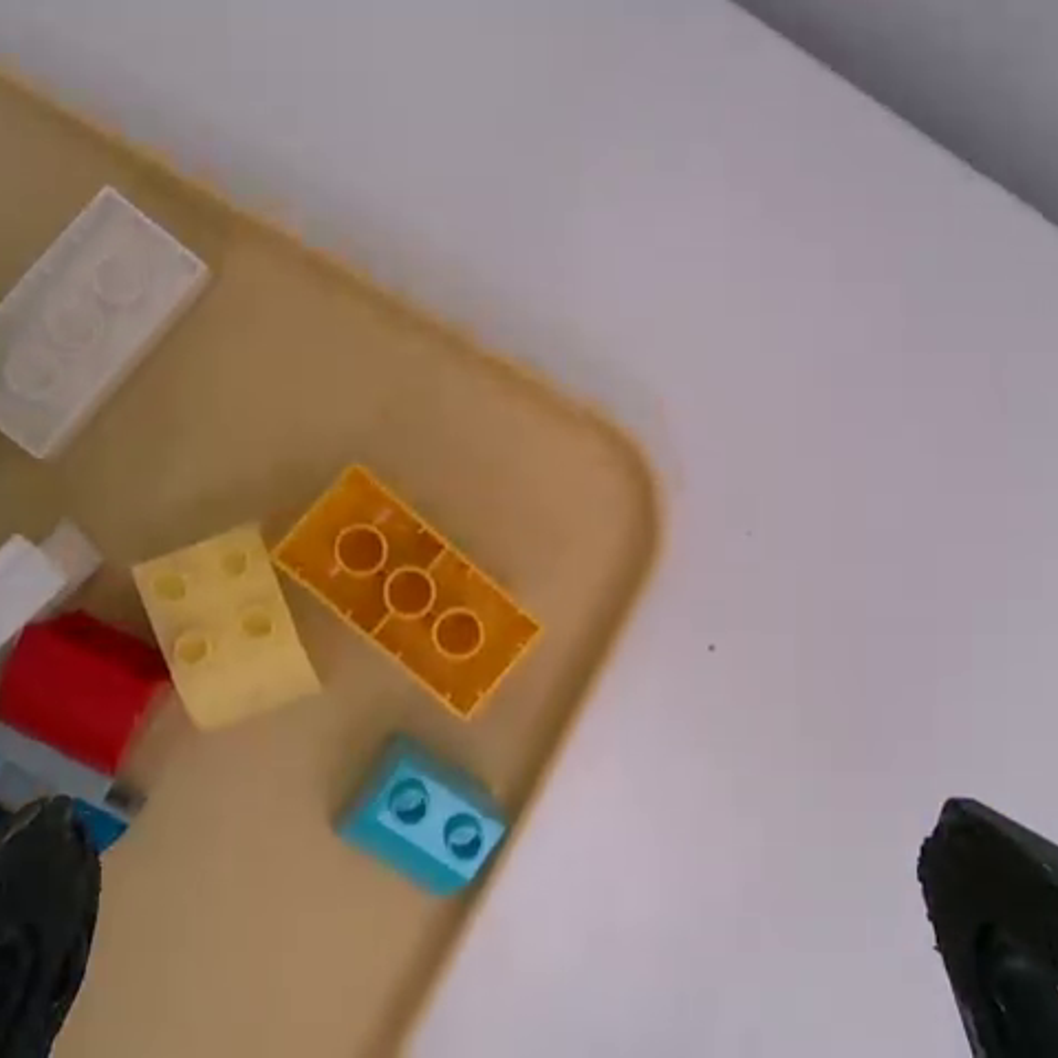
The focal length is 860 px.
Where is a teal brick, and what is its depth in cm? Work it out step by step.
Location: (426, 816)
Edges: (366, 781), (488, 860)
Size in pixels = sqrt((488 - 366)^2 + (860 - 781)^2) = 145 px
True size ≈ 3.7 cm
Distance = focal length * true size / size in pixels = 860 * 3.7 / 145 = 21.9 cm
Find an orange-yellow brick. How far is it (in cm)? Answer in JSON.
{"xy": [408, 594], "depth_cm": 22.0}
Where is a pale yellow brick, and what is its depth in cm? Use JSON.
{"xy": [228, 627], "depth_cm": 21.3}
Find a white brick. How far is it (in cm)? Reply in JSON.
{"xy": [89, 325], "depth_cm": 21.8}
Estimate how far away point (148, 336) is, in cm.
22.0
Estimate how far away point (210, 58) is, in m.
0.24
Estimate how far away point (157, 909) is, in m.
0.23
